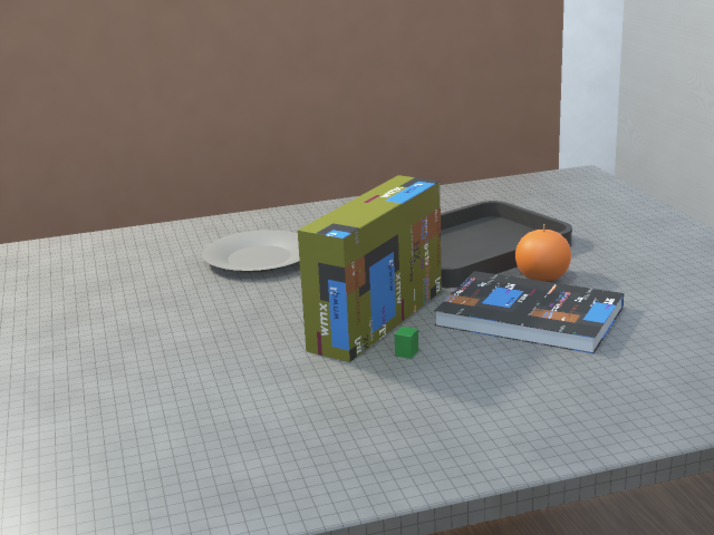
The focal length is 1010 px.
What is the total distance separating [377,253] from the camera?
3.769 ft

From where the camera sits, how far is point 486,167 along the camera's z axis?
191.5 centimetres

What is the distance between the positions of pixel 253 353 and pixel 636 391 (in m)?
0.429

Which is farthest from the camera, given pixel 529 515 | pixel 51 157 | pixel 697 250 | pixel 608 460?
pixel 529 515

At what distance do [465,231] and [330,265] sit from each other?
17.76 inches

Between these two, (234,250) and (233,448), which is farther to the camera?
(234,250)

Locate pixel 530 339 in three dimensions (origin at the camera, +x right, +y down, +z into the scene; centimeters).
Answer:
(20.0, 8.3, 116.3)

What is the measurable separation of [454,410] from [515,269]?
38.8 cm

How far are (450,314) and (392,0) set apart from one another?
2.486 ft

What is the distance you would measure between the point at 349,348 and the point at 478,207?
495 mm

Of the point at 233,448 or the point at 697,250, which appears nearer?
the point at 233,448

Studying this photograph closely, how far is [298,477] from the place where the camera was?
930mm

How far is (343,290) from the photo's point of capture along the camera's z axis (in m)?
1.105

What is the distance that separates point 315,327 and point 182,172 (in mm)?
698

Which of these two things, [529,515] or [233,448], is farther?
[529,515]

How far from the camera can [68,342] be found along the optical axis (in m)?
1.218

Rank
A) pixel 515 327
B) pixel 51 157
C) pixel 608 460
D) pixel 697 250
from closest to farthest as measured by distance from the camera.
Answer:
pixel 608 460
pixel 515 327
pixel 697 250
pixel 51 157

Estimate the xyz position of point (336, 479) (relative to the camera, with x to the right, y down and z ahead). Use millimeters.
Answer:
(-19, 195, 923)

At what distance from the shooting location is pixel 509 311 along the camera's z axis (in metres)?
1.196

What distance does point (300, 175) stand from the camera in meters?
1.815

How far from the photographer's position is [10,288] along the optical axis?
54.64 inches

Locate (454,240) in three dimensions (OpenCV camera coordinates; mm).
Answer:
(143, -40, 1474)

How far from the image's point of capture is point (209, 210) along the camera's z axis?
1.789m
